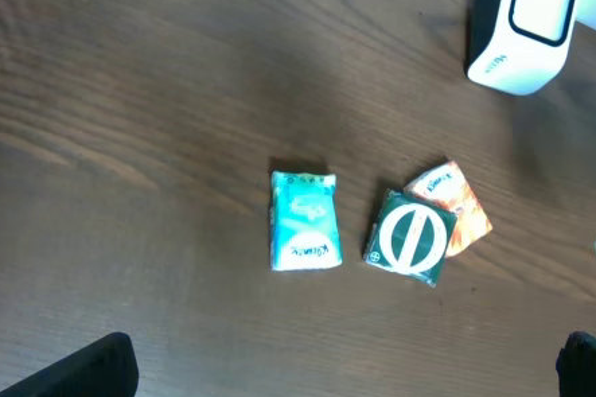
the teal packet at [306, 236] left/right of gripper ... Left.
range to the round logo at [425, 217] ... 36.0 centimetres.
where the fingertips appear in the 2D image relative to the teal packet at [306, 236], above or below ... Below.
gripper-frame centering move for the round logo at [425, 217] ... Right by 6.7 centimetres; down by 9.6 centimetres.
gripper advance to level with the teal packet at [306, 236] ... 21.5 centimetres.
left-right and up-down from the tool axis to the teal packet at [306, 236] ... Left by 2.9 centimetres; down by 9.5 centimetres.
